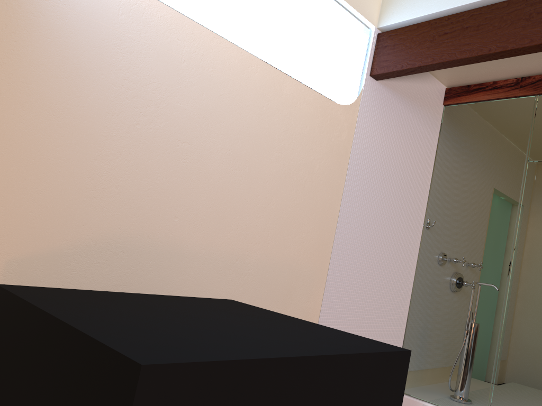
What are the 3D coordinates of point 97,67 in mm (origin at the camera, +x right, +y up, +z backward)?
(-660, 585, -1782)

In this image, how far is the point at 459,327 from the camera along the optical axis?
10.8 feet

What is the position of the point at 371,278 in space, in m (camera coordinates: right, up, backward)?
(0.68, -0.38, -3.19)

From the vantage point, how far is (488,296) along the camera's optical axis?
3196 millimetres

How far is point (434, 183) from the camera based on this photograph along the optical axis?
3.64 m

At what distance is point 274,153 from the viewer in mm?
2458

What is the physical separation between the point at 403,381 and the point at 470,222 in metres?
2.35

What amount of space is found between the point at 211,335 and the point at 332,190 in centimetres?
187

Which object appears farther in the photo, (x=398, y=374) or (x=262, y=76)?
(x=262, y=76)

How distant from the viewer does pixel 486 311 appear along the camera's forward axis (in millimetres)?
3188

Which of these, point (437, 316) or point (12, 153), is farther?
point (437, 316)

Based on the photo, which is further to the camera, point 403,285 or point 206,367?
point 403,285

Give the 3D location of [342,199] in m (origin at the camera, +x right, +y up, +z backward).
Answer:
(0.44, 0.14, -2.88)

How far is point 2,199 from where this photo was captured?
1.57m

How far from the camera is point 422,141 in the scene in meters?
3.53

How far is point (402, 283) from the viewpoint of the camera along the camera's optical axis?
3.48 metres

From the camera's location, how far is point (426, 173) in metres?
3.60

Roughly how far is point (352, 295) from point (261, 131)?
128cm

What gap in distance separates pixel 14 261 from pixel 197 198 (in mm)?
791

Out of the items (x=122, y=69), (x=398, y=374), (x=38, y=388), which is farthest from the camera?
(x=122, y=69)

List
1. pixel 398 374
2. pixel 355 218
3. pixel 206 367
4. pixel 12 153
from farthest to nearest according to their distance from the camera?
1. pixel 355 218
2. pixel 12 153
3. pixel 398 374
4. pixel 206 367

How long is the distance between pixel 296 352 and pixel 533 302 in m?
2.56

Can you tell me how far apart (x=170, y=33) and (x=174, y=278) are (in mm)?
1060
